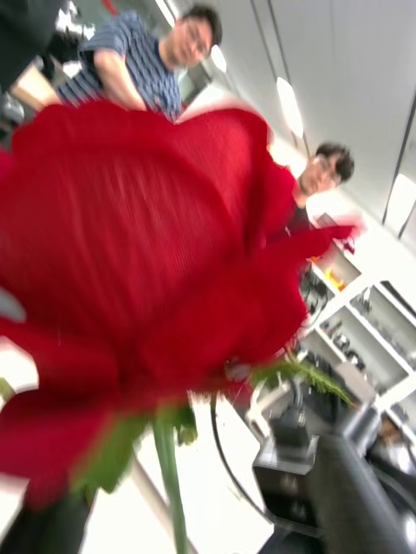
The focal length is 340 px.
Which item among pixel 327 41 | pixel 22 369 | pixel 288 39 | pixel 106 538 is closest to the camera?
pixel 106 538

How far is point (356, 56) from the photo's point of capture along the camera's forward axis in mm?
2857

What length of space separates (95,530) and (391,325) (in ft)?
15.676

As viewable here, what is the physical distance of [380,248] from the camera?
4.726 meters

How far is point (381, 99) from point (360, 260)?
225.5cm

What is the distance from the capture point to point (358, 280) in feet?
15.290

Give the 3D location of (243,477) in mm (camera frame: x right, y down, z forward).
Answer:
(89, 473, 795)

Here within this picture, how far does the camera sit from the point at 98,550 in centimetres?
46.3

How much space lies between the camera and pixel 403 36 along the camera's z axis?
2.376 m

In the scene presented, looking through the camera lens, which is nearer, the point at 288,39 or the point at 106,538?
the point at 106,538

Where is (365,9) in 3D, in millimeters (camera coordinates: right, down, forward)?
(1160, -1962, 2453)

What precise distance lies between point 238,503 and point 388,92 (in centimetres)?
332.4

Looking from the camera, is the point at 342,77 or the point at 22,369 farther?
the point at 342,77

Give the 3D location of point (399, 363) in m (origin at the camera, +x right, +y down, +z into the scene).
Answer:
(2.485, 1.110, 4.343)

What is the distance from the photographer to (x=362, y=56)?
280.7 centimetres

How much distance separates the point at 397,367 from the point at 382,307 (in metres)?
0.787

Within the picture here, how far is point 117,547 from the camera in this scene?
487 millimetres

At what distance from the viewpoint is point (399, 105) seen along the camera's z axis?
2880 millimetres

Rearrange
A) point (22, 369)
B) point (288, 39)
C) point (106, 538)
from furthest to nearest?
point (288, 39) → point (22, 369) → point (106, 538)

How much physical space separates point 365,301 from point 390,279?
0.472m

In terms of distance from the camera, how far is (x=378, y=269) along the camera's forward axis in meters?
4.655

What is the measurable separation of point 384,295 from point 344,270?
0.609 meters
